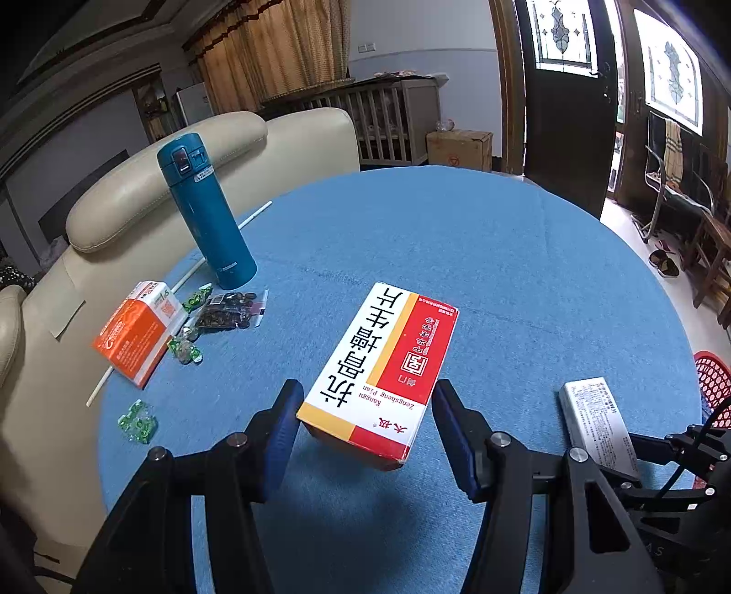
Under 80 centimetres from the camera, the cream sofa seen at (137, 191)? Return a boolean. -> true
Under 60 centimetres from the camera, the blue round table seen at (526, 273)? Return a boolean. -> true
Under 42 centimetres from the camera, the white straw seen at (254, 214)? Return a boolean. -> false
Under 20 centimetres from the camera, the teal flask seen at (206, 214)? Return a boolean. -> false
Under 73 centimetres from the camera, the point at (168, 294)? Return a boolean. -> true
